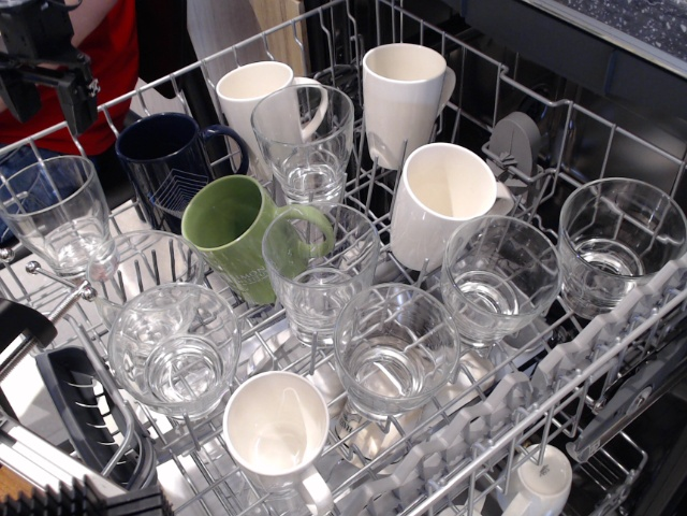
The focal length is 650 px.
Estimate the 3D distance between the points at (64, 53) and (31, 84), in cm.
4.0
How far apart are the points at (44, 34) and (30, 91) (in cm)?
7.7
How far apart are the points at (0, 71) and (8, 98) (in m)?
0.024
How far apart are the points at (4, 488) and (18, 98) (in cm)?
39.5
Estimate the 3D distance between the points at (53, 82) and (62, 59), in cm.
2.2
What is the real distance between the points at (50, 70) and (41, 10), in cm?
4.5
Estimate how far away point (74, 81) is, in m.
0.524
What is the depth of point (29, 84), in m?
0.542
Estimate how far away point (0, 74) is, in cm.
53.7
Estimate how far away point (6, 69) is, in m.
0.542
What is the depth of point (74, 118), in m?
0.534
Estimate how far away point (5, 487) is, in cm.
27.0
